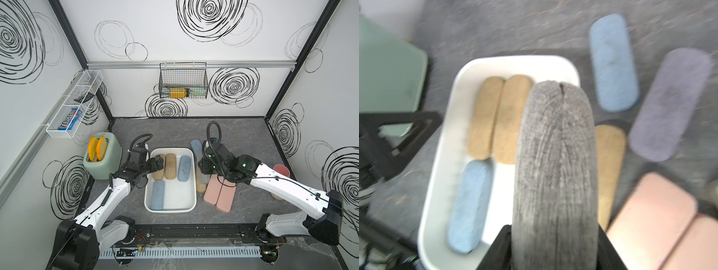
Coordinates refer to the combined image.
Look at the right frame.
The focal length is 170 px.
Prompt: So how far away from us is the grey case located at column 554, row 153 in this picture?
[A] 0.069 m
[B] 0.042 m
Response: A

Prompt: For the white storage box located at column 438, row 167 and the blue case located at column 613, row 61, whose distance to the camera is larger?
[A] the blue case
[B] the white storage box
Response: B

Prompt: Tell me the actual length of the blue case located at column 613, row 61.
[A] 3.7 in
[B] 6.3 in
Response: B

